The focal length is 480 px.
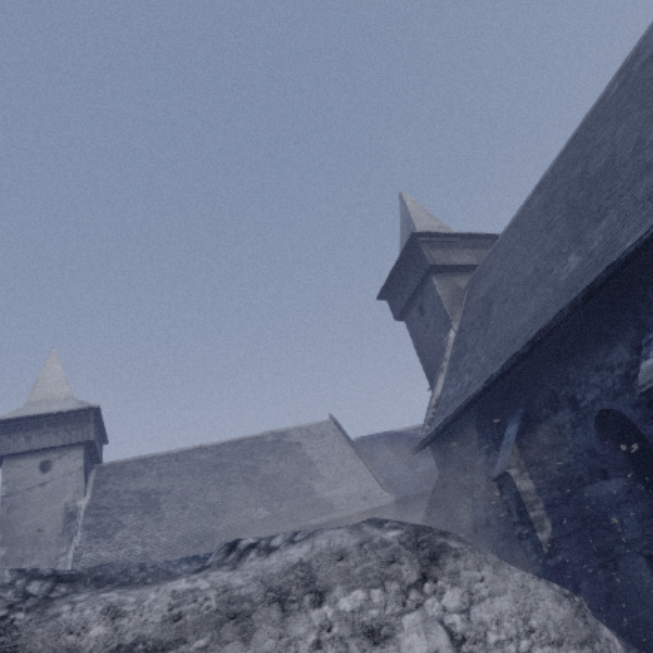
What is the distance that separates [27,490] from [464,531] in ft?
61.1

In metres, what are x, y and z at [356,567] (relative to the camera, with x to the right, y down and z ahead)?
(0.19, 1.40, 2.76)

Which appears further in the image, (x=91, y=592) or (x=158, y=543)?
(x=158, y=543)

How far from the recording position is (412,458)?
25.7m

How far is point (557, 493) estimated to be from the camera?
9.80 metres

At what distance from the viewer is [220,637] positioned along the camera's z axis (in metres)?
2.50

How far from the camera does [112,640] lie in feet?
8.06

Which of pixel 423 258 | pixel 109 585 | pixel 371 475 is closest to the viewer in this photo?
pixel 109 585

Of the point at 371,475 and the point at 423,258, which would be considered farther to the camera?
the point at 371,475

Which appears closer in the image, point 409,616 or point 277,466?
point 409,616

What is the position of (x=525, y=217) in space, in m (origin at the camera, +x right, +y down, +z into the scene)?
(6.51, -3.52, 14.87)

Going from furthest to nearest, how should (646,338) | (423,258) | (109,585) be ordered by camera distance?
(423,258)
(646,338)
(109,585)

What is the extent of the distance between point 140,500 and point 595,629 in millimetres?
22429

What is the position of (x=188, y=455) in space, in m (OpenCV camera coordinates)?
(-6.93, 6.62, 25.16)

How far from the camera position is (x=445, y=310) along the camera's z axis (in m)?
18.0

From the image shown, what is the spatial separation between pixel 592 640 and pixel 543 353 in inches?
326

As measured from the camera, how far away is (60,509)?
70.5 ft

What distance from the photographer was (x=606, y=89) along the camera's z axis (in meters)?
12.4

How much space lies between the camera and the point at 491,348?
12.7m

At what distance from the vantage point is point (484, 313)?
14.9 metres

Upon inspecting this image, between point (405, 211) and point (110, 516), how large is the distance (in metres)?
18.8

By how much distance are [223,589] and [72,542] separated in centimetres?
2050

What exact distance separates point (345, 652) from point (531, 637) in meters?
1.08
